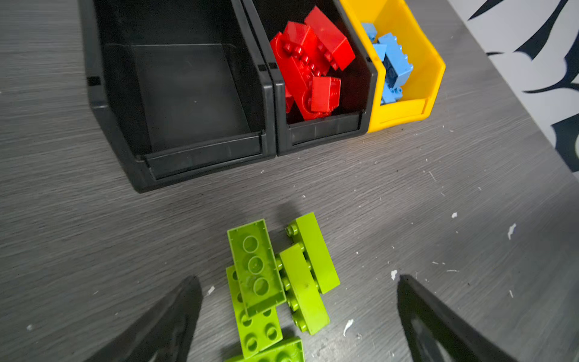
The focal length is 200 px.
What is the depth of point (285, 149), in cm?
20.4
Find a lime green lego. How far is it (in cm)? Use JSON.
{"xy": [254, 259], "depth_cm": 16.8}
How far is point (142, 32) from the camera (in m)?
0.22
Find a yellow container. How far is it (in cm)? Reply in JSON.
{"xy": [389, 14], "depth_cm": 30.5}
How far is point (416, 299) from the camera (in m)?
0.08
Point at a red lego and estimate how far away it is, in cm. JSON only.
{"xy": [334, 47], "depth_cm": 20.7}
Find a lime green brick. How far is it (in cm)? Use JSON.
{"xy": [310, 315], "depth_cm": 16.4}
